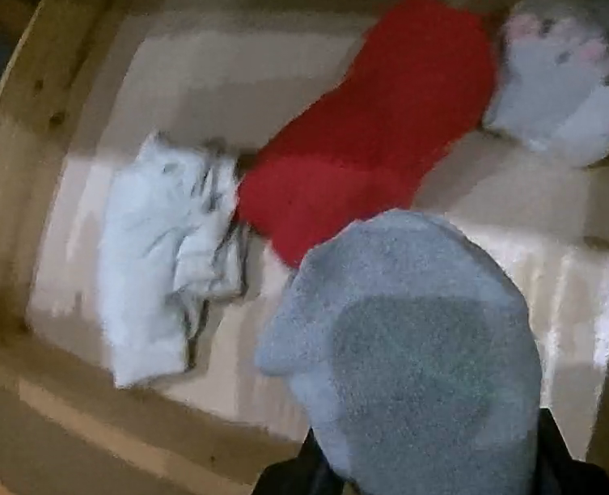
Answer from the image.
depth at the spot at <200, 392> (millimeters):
221
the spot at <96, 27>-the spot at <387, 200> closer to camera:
spot at <387, 200>
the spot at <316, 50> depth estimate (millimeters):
239
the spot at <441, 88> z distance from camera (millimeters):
157
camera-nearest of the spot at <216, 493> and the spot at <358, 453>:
spot at <358, 453>
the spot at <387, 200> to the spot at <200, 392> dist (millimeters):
122
